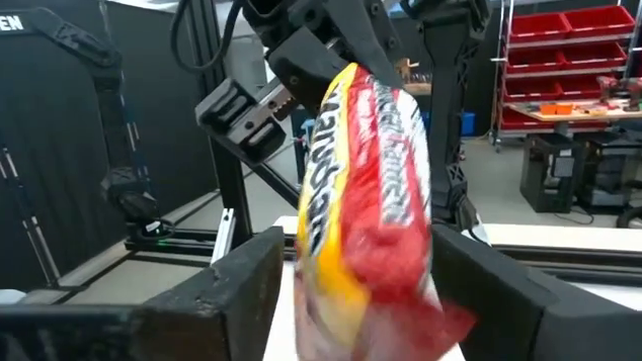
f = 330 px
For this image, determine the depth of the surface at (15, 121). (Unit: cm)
Close to 188.0 centimetres.
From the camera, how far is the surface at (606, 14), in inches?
119.4 inches from the camera.
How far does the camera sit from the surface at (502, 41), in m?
Roughly 3.291 metres.
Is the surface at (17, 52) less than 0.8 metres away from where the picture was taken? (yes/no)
No.
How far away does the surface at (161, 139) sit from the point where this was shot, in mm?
2799 millimetres, roughly.
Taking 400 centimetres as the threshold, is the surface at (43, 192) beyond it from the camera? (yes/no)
No.
